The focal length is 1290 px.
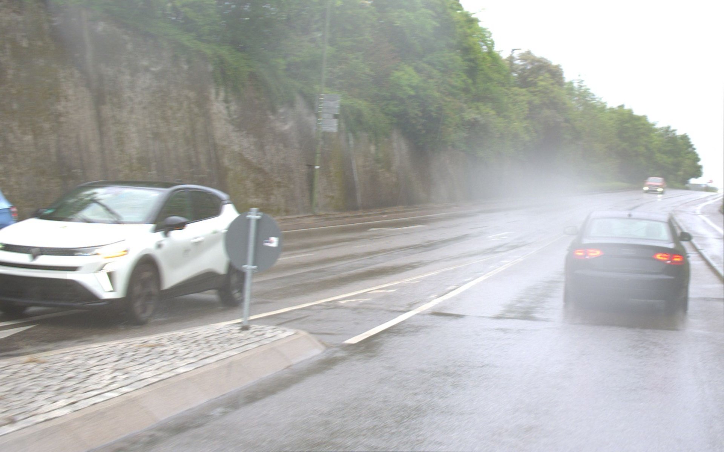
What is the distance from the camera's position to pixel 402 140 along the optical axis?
1967 inches

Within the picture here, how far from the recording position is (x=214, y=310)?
15.6 m

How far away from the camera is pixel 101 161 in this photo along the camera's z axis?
2755 centimetres

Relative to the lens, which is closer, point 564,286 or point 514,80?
point 564,286

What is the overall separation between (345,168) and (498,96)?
93.2ft

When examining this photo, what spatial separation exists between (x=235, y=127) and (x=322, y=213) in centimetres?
554

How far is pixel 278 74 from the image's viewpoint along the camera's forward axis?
3815 centimetres

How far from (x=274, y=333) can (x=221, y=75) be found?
22934 mm

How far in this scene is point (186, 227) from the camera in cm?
1484

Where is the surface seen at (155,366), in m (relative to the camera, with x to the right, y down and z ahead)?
(-1.55, 1.09, 9.79)

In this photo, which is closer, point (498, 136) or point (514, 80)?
point (498, 136)

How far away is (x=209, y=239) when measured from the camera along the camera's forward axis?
15.4 meters

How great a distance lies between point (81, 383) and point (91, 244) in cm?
503

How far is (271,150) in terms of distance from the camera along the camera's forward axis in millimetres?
36988

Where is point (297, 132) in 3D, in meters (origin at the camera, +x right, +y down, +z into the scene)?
(-1.89, -2.68, 39.26)

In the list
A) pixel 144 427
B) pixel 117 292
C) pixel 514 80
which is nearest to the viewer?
pixel 144 427

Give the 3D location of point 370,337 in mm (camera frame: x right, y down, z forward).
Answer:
(116, 1201, 13418)

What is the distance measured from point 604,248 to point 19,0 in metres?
13.6

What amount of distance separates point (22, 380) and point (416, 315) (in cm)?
755

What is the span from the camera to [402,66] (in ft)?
164

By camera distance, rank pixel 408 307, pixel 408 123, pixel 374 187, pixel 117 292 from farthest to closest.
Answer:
pixel 408 123 > pixel 374 187 > pixel 408 307 > pixel 117 292

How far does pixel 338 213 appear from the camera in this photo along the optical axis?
40.4m

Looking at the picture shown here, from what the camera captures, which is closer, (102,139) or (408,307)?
(408,307)
